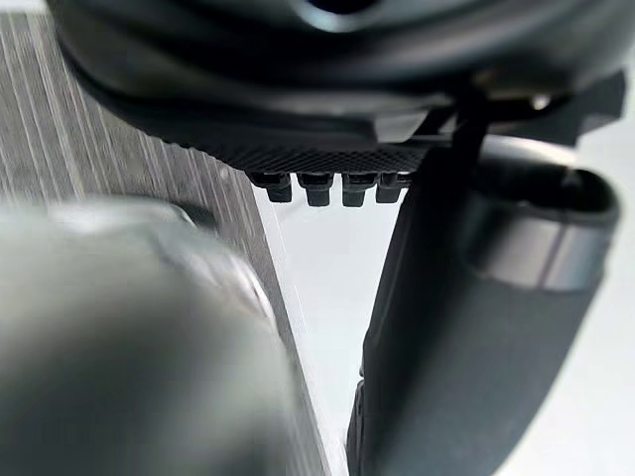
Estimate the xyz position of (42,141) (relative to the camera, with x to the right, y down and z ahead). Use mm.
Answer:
(-464, -181, 476)

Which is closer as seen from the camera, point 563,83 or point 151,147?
point 563,83

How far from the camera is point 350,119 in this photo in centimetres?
4.5

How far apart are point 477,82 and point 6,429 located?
0.184 metres

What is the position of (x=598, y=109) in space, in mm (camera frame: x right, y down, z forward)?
(65, -35, 71)

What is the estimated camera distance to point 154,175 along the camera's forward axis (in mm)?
550

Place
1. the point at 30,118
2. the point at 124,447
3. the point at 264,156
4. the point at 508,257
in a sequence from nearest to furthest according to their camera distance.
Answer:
the point at 508,257
the point at 264,156
the point at 124,447
the point at 30,118

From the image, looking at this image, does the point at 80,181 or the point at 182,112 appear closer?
the point at 182,112

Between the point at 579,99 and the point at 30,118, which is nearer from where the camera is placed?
the point at 579,99

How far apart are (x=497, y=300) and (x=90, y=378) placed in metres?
0.188

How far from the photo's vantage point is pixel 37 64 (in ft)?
1.563

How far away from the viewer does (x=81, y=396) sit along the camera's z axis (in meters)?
0.138

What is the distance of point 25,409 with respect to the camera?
0.395 feet

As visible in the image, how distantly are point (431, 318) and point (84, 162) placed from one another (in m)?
0.647

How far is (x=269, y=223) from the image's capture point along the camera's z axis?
58.8 centimetres

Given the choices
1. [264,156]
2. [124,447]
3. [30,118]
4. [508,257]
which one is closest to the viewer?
[508,257]

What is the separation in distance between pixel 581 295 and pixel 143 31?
0.229 feet

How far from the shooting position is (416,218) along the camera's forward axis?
0.161 ft

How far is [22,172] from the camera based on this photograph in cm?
46.3

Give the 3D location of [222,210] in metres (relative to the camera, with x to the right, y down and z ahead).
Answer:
(-0.217, -0.086, 0.606)

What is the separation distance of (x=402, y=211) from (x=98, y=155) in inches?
24.98

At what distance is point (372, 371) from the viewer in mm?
58

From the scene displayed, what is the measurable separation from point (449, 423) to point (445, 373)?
0.034 feet
